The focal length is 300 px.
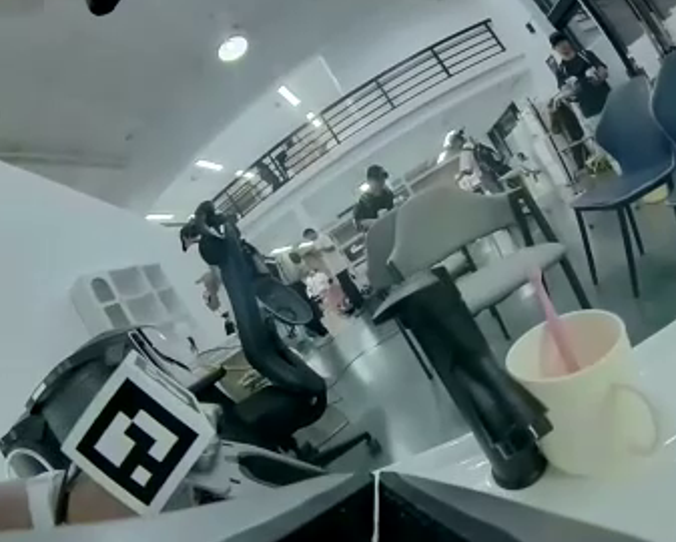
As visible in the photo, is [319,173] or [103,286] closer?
[103,286]

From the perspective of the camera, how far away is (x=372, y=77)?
5.437 m

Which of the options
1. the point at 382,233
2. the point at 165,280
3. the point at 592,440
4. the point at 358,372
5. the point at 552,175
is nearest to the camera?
the point at 592,440

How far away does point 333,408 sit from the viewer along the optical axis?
1.753 m

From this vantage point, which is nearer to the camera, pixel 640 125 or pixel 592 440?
pixel 592 440

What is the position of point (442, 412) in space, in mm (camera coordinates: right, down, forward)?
(411, 561, 1070)

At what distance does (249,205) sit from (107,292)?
4.263 metres

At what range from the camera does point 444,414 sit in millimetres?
1046

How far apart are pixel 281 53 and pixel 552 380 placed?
665.0 cm

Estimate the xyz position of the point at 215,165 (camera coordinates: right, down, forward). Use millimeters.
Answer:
(-2613, -2275, 6398)

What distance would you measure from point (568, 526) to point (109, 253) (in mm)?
3630

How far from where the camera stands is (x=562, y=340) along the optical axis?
176 millimetres

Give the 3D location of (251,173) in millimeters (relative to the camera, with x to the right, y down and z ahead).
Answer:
(-1779, -2012, 6265)

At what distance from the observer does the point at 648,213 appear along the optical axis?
146.6cm

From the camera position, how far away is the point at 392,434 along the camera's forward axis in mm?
1142

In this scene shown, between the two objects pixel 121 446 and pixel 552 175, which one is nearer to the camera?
pixel 121 446

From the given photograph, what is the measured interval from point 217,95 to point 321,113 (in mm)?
1993

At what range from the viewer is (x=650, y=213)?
143.9cm

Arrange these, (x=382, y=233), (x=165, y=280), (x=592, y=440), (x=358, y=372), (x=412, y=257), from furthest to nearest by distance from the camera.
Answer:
1. (x=165, y=280)
2. (x=358, y=372)
3. (x=382, y=233)
4. (x=412, y=257)
5. (x=592, y=440)

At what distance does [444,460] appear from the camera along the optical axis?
23.1cm

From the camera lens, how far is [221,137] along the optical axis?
6.113 metres

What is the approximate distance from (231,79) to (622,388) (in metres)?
6.694

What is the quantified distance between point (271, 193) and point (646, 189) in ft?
19.937
